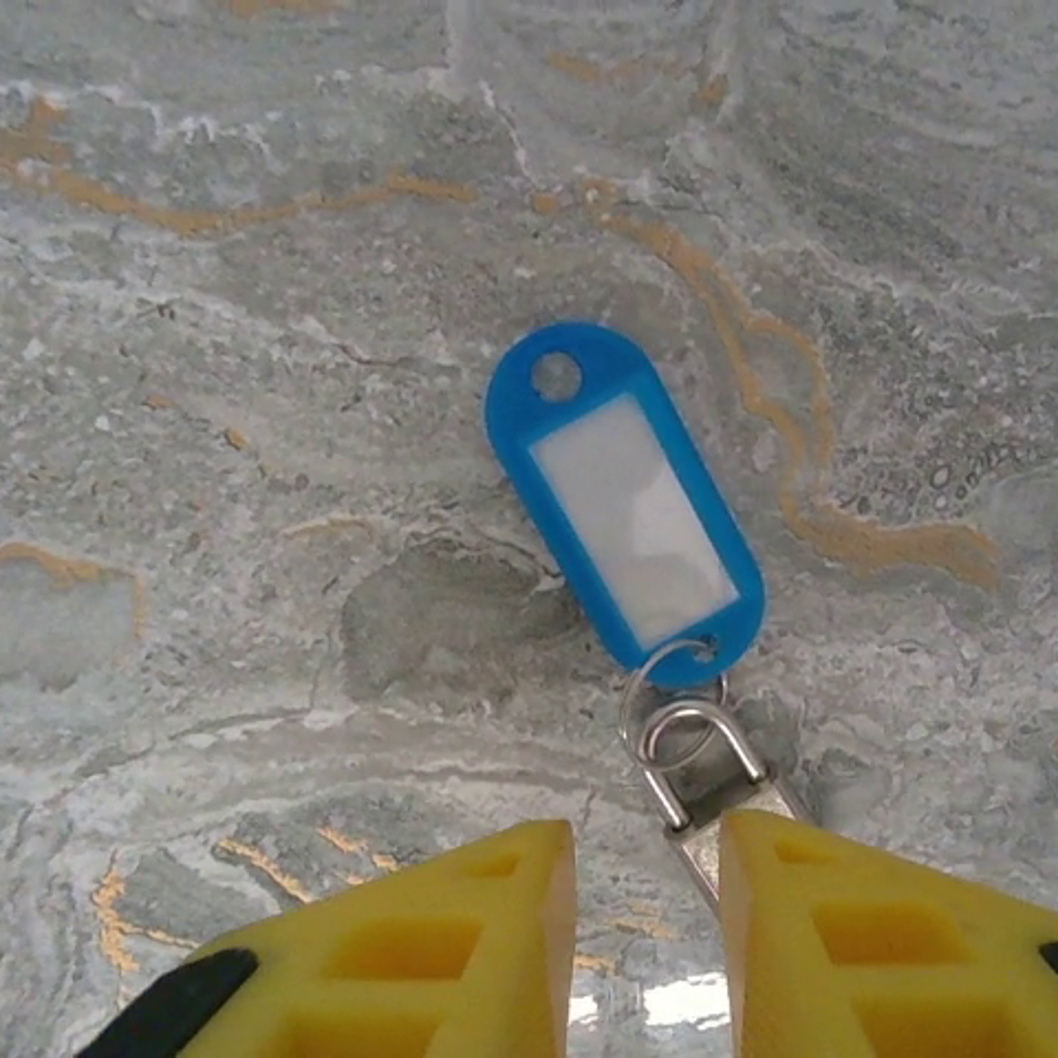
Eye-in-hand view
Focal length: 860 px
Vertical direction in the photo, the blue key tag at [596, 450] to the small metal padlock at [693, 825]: down.
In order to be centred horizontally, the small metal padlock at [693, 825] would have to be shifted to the left.
